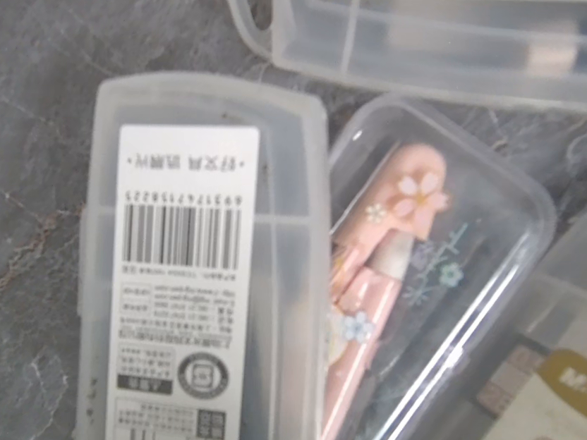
point column 218, row 293 depth	7 centimeters
depth to point column 576, row 32	10 centimeters
point column 140, row 337 camera depth	7 centimeters
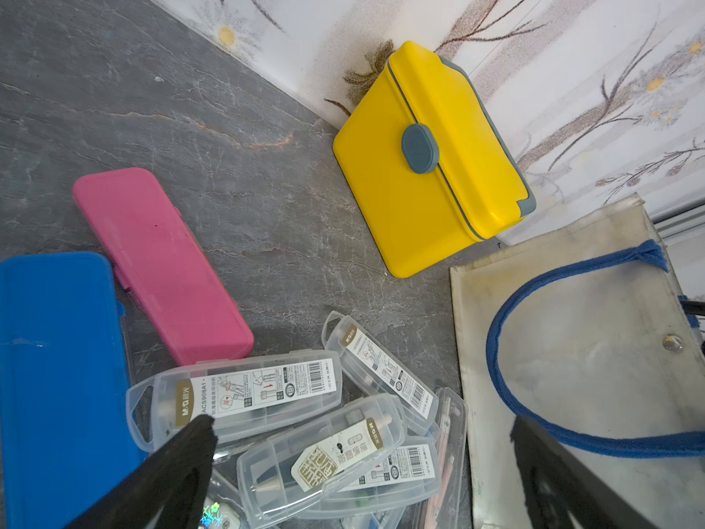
point column 389, row 384 depth	27 centimeters
depth to point column 694, row 419	20 centimeters
point column 204, row 72 camera depth	31 centimeters
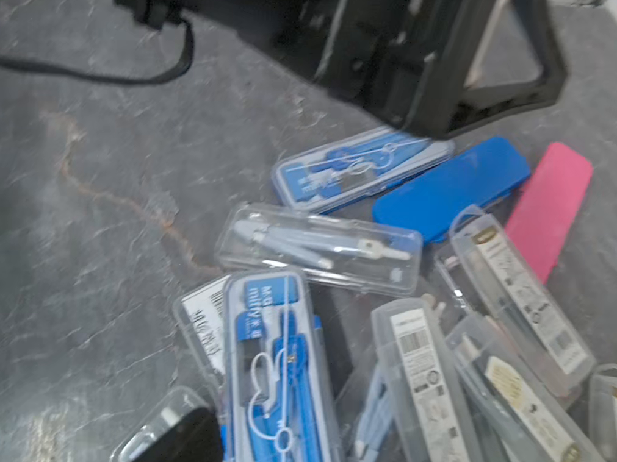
point column 387, row 281 depth	30 centimeters
depth to point column 461, row 400	25 centimeters
point column 544, row 228 camera depth	33 centimeters
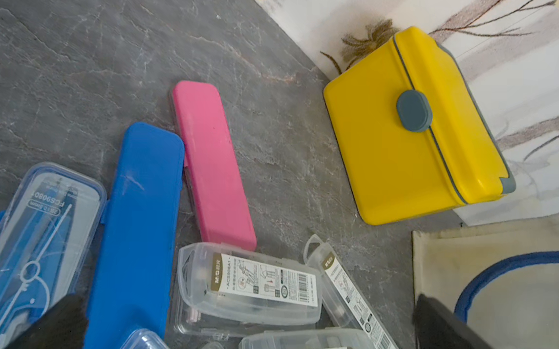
point column 85, row 183 depth	21 centimeters
depth to point column 359, row 271	41 centimeters
point column 217, row 339 camera depth	25 centimeters
